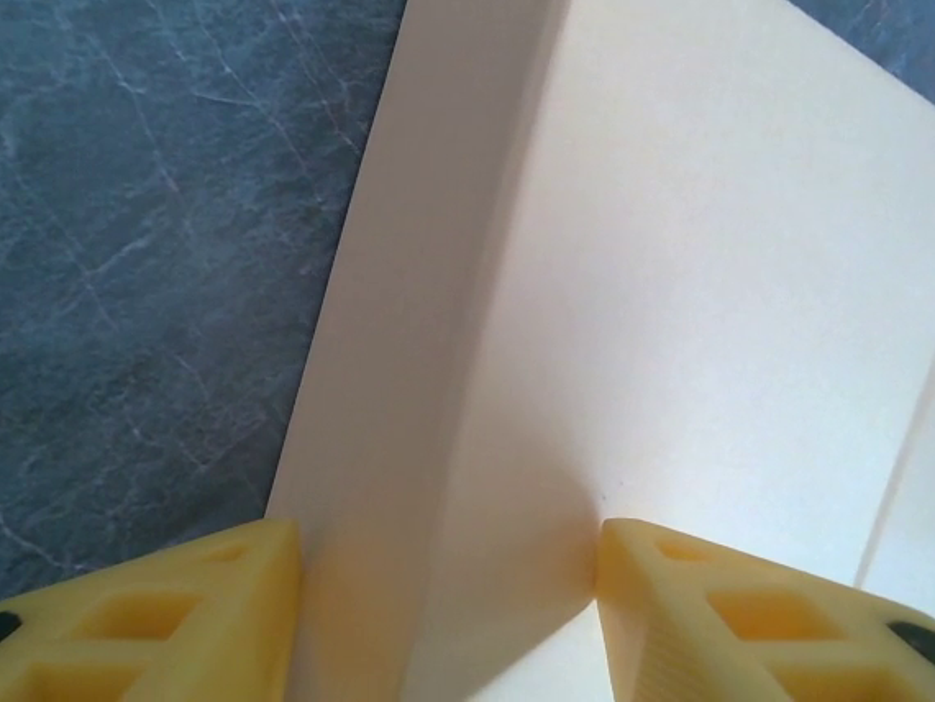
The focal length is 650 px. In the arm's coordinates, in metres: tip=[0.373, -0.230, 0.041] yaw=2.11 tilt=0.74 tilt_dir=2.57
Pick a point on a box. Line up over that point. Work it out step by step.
Box: at (693, 243)
Going straight down, the gripper lands at: (446, 548)
Error right in the picture ~ 0.034 m
Error up in the picture ~ 0.043 m
Picture right, in the arm's axes = (cos(yaw), sin(yaw)) = (cos(2.11), sin(2.11)) = (-0.513, 0.858)
Picture up, in the arm's axes = (-sin(yaw), cos(yaw)) = (-0.858, -0.513)
Move = error right * picture right + error up * picture up = 0.034 * (-0.513, 0.858) + 0.043 * (-0.858, -0.513) = (-0.054, 0.007) m
Goal = tip + move = (0.373, -0.230) + (-0.054, 0.007) = (0.319, -0.223) m
Distance to move = sqrt((-0.054)**2 + 0.007**2) = 0.054 m
Already lined up (within 0.02 m)? 0.054 >= 0.02, so no
